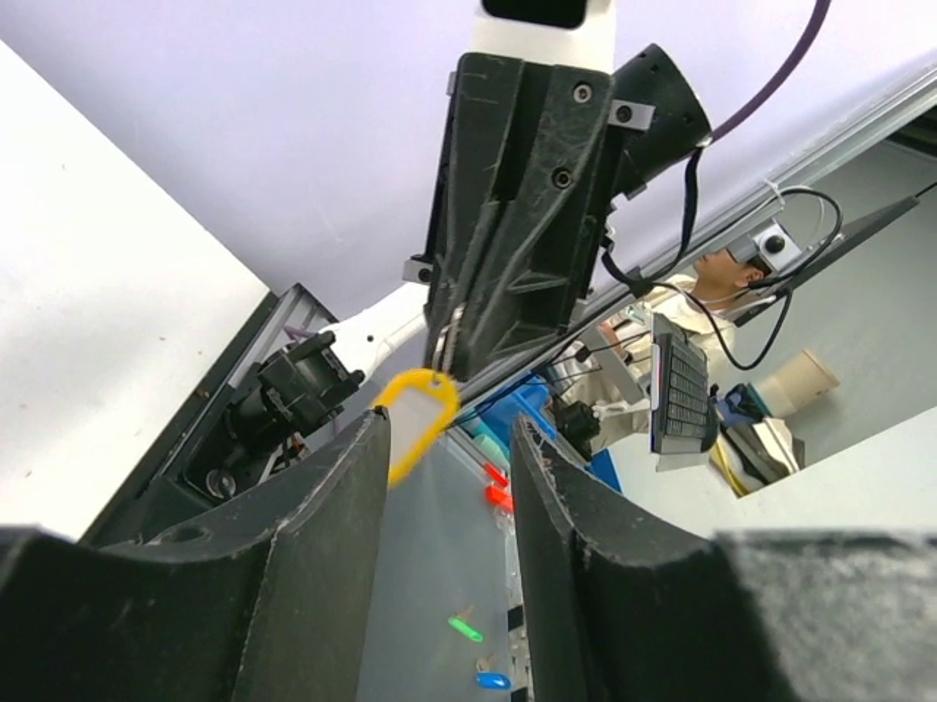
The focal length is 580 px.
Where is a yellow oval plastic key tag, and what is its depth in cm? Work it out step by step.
Position in the image: (420, 398)
Endpoints: (376, 397), (432, 443)
Size in pixels = √((432 − 376)² + (443 − 397)²) = 72 px
Actual size ≈ 2.1 cm
Depth = focal length × actual size ÷ size in pixels = 580 × 2.1 ÷ 72 = 16.9 cm
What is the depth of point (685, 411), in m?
0.773
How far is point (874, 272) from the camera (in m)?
3.044
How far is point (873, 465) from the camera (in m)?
2.212
